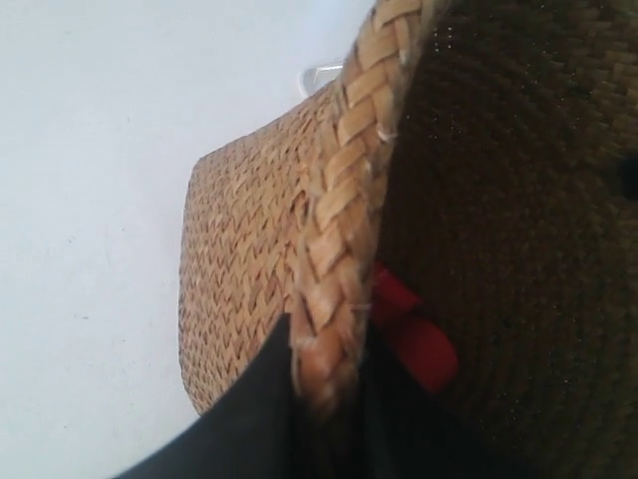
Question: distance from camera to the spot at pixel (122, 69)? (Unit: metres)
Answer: 0.485 m

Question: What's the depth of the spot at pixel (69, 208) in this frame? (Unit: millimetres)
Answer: 401 mm

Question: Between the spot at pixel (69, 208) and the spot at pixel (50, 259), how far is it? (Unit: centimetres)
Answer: 4.6 cm

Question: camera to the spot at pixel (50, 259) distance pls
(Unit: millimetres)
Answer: 377 mm

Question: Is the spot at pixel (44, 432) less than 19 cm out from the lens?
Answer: no

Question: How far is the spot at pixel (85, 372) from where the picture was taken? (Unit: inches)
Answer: 13.6 in

